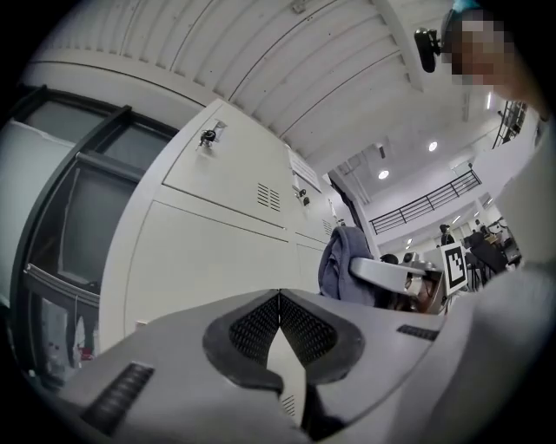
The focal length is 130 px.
The estimated depth of the surface at column 218, row 280 from the camera is 17 cm.
Between the surface at column 374, row 127 and the surface at column 287, row 200, the greater distance from the camera belongs to the surface at column 374, row 127.
The z-distance from the camera to the surface at column 220, row 262 is 18 cm.
Between the surface at column 208, row 219 and the surface at column 379, row 144, the nearer to the camera turns out to be the surface at column 208, row 219.
The surface at column 215, row 153 sits 25 cm from the camera.
